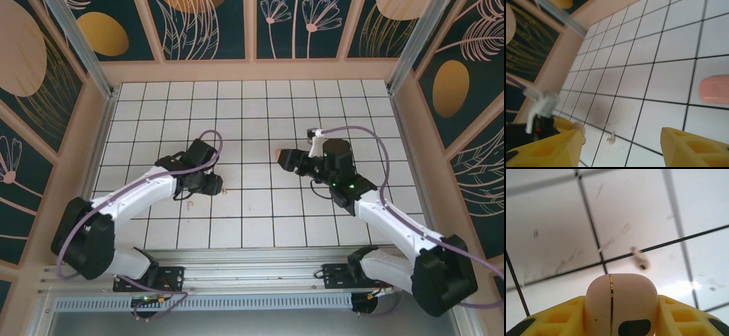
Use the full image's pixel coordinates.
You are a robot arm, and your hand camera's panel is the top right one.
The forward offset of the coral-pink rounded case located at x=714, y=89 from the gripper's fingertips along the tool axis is 123 millimeters.
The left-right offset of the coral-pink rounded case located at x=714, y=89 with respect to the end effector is 152 millimeters right.
